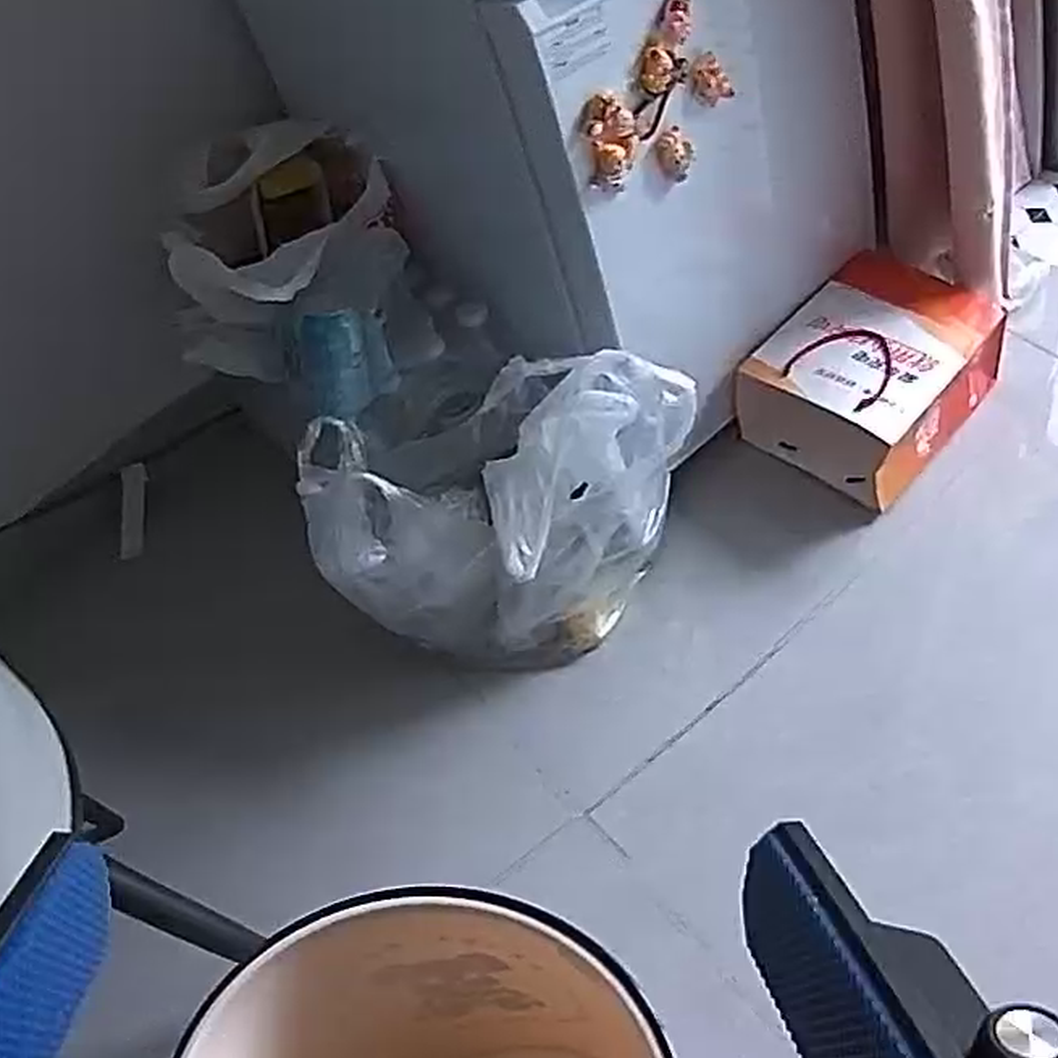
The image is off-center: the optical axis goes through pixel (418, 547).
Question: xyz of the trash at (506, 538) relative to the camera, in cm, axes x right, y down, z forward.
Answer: (7.3, -2.8, 85.6)

